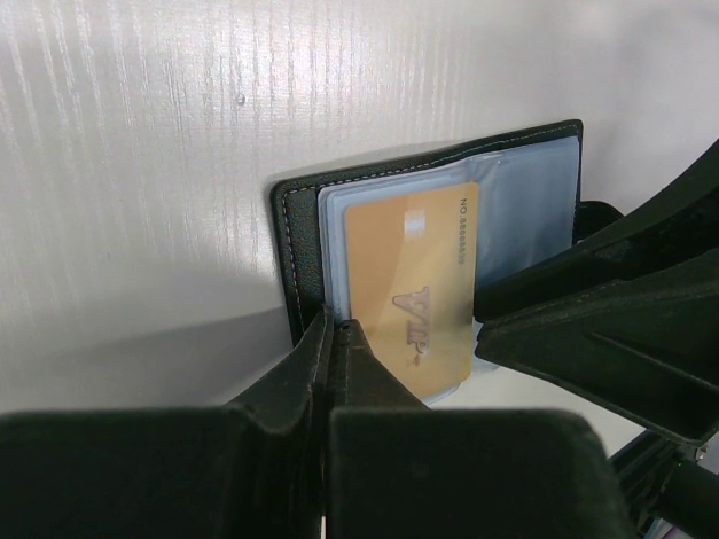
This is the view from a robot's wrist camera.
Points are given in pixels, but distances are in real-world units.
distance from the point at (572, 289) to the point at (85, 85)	16.5 cm
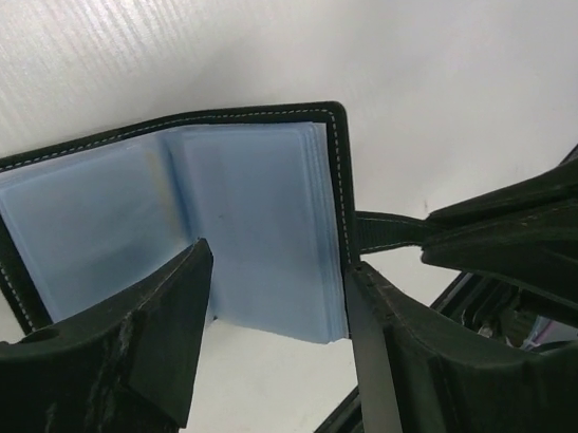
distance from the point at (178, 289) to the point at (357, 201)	16.6 cm
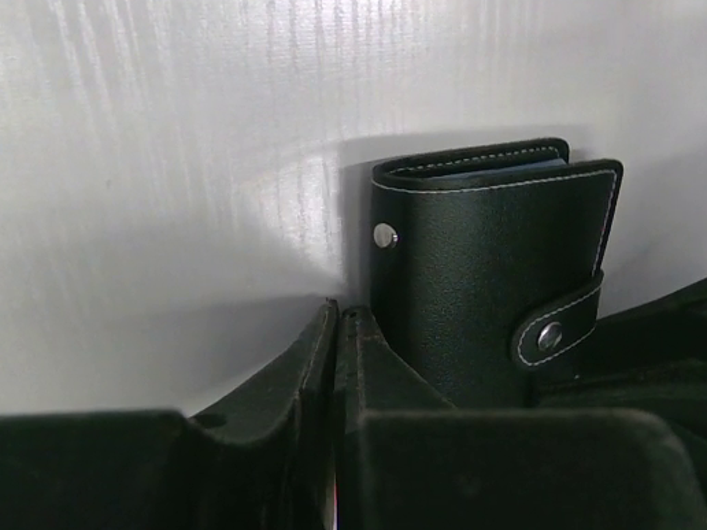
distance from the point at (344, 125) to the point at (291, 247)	3.4 cm
